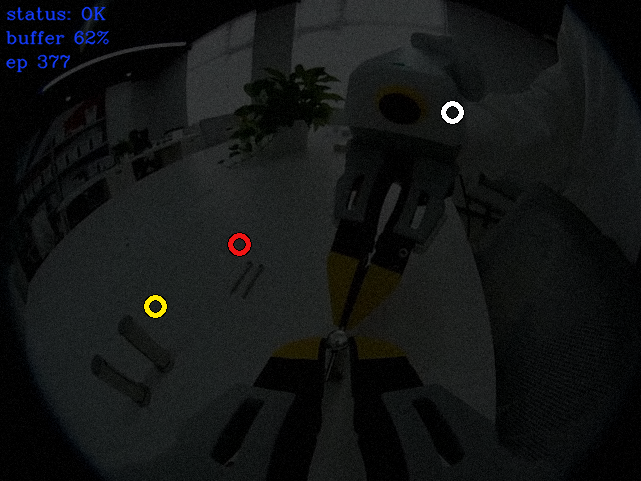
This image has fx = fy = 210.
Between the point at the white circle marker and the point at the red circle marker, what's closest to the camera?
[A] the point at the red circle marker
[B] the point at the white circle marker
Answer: [B]
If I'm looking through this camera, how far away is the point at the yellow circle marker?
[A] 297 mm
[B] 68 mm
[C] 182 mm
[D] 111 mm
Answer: [C]
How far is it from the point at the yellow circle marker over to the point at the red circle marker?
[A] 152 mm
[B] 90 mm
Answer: [A]
